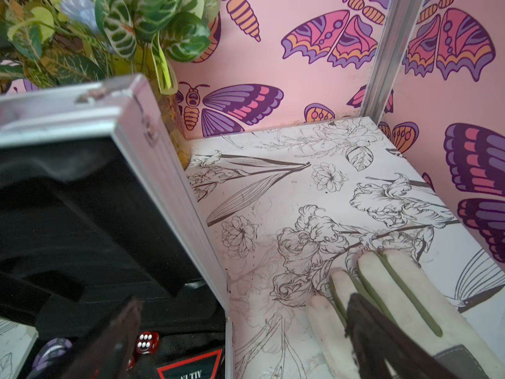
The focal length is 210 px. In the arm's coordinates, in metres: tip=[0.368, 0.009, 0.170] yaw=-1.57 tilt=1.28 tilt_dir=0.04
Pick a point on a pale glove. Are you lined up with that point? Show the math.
Pale glove: pixel (404, 296)
Where the gripper would land if it went straight down: (265, 372)
Offset right in the image: about 0.151 m
Offset up in the image: about 0.056 m
Image right, in the arm's axes = (cos(yaw), sin(yaw)) = (cos(-1.57), sin(-1.57)) = (0.001, -1.000)
Image up, in the arm's axes = (-sin(yaw), cos(yaw)) = (1.000, 0.001)
Move = offset right * image right + offset up * image up = 0.151 * (0.001, -1.000) + 0.056 * (1.000, 0.001) = (0.056, -0.151) m
Target = tip + move = (0.368, 0.009) + (0.056, -0.151) = (0.424, -0.142) m
Distance to move = sqrt(0.056^2 + (-0.151)^2) = 0.161 m
Lined up (within 0.02 m)? 0.161 >= 0.02, so no
